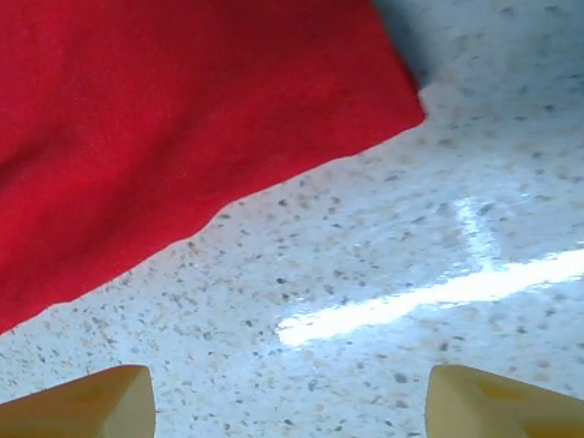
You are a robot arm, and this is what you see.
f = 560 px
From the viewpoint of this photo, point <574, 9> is 4.1 inches away.
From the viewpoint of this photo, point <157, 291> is 7.1 inches away.
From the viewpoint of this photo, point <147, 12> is 5.1 inches away.
